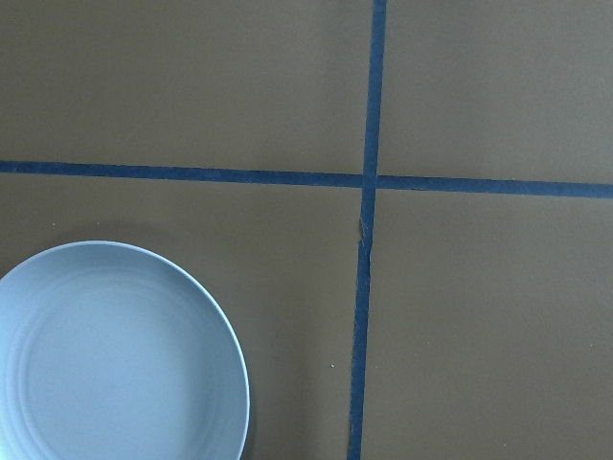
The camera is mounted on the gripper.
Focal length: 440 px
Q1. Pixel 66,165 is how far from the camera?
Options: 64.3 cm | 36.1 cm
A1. 36.1 cm

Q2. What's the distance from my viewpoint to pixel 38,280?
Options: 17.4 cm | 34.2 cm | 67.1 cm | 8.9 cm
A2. 34.2 cm

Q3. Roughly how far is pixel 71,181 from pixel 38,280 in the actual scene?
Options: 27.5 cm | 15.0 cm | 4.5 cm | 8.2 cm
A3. 8.2 cm

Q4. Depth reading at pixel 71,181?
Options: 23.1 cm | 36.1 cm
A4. 36.1 cm

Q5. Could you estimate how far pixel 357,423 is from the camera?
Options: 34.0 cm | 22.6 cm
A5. 34.0 cm

